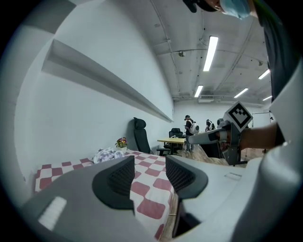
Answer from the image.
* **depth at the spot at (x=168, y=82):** 3.20 meters
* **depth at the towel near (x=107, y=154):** 0.41 meters
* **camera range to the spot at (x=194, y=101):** 4.41 meters
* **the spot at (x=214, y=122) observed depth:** 3.67 meters
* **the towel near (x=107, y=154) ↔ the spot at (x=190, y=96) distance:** 5.05 meters
